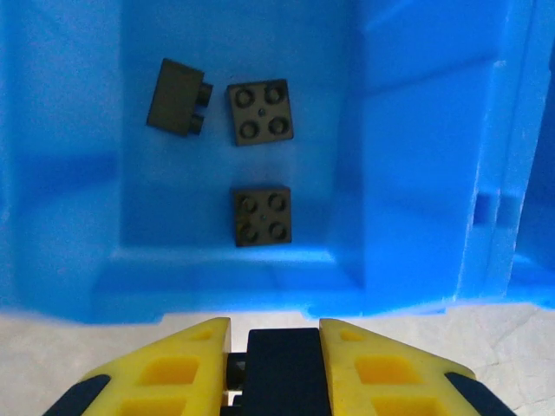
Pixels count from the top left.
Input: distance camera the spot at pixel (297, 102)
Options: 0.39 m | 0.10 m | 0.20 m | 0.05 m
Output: 0.20 m
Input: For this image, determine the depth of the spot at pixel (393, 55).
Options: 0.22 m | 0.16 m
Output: 0.16 m
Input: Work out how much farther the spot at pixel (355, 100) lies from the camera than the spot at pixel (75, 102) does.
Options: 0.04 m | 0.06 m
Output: 0.06 m
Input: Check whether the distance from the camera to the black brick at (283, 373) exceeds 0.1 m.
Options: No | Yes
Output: No
